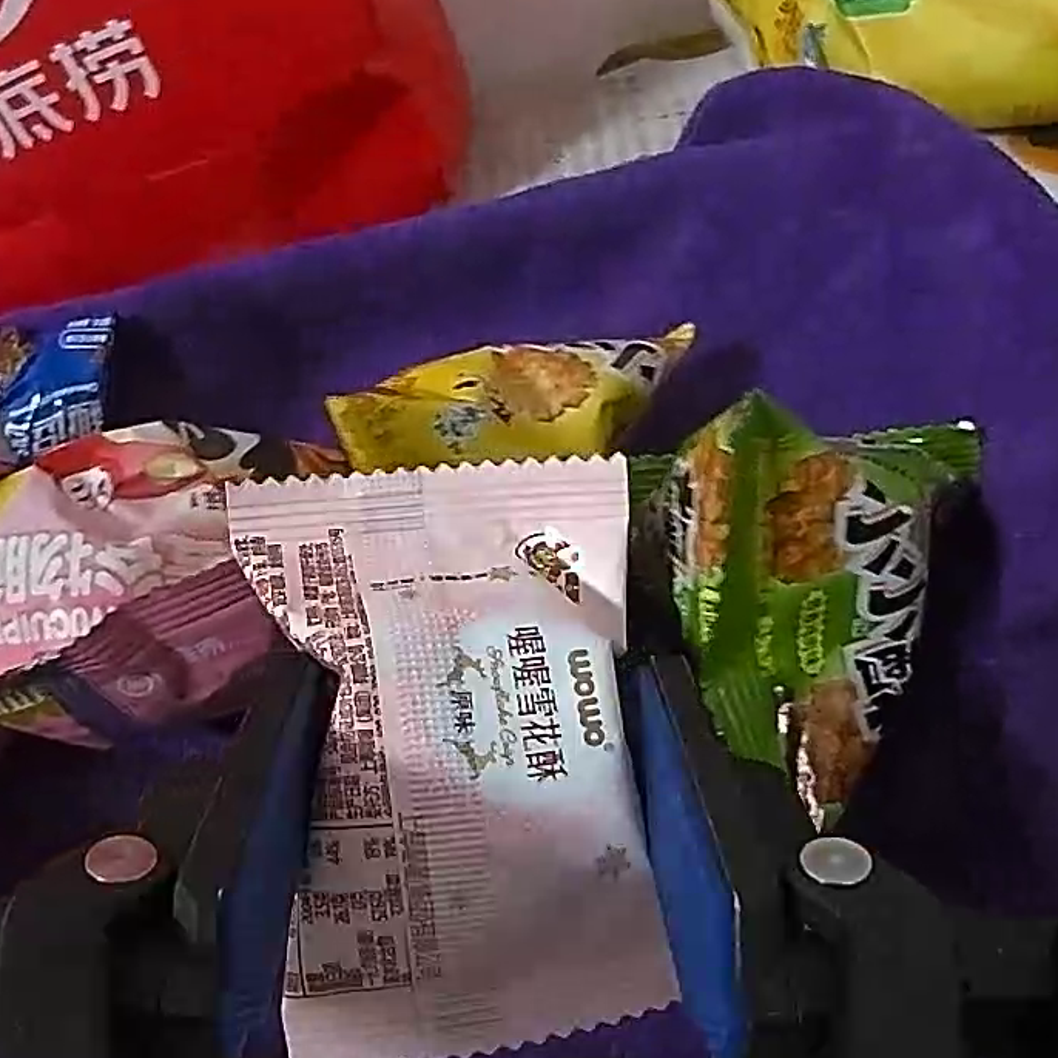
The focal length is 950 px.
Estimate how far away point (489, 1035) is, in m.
0.097
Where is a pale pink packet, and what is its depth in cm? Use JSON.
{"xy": [480, 895], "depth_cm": 10.4}
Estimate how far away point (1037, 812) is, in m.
0.102
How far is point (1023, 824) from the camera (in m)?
0.104
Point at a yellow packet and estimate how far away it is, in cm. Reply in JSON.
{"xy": [506, 400], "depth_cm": 16.0}
